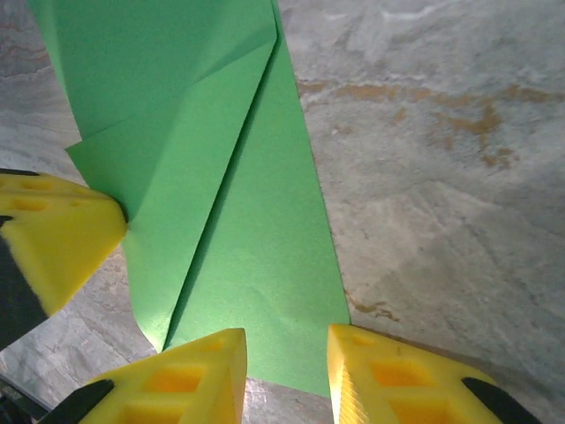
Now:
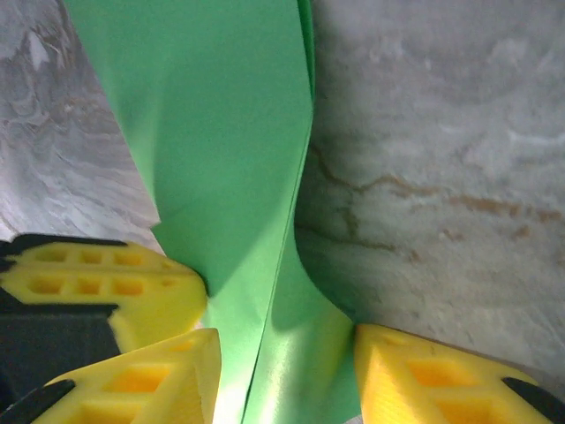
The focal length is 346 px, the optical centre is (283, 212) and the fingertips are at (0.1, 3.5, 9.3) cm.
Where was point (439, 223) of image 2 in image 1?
[330, 119]
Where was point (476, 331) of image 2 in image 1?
[369, 226]
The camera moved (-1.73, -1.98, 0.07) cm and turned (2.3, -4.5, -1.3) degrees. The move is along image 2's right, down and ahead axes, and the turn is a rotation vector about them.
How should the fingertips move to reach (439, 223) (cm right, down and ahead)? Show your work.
In image 1: (330, 119)
Lens distortion: small
Without the rotation = (330, 119) rotated by (-2.3, 4.5, 1.3) degrees = (359, 134)
Parallax in y = 134 − 223 = -89 px
Pixels from centre = 134 − 212 = -78 px
Depth = (focal length × move down − pixels from centre × move ahead) ÷ parallax = (346 × (-1.98) − (-78) × 0.07) ÷ (-89) = (-685.08 − (-5.46)) ÷ (-89) = -679.62 ÷ (-89) = 7.6 cm
Right of the camera = (x − centre x) × depth ÷ focal length = (439 − 283) × 7.6 ÷ 346 = 3.4 cm
Down from the camera = (y − centre y) × depth ÷ focal length = (223 − 212) × 7.6 ÷ 346 = 0.2 cm
From the fingertips = (right, down, depth) − fingertips = (3.4, 0.2, 7.6) − (0.1, 3.5, 9.3) = (3.3, -3.3, -1.7) cm
Would the fingertips close on that exact spot? no
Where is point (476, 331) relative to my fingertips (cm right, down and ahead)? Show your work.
In image 1: (369, 226)
Lens distortion: small
Without the rotation = (369, 226) rotated by (-2.3, 4.5, 1.3) degrees = (398, 243)
Parallax in y = 243 − 331 = -88 px
Pixels from centre = 243 − 212 = 31 px
Depth = (focal length × move down − pixels from centre × move ahead) ÷ parallax = (346 × (-1.98) − 31 × 0.07) ÷ (-88) = (-685.08 − 2.17) ÷ (-88) = -687.25 ÷ (-88) = 7.8 cm
Right of the camera = (x − centre x) × depth ÷ focal length = (476 − 283) × 7.8 ÷ 346 = 4.4 cm
Down from the camera = (y − centre y) × depth ÷ focal length = (331 − 212) × 7.8 ÷ 346 = 2.7 cm
From the fingertips = (right, down, depth) − fingertips = (4.4, 2.7, 7.8) − (0.1, 3.5, 9.3) = (4.3, -0.8, -1.5) cm
Would the fingertips close on that exact spot? maybe
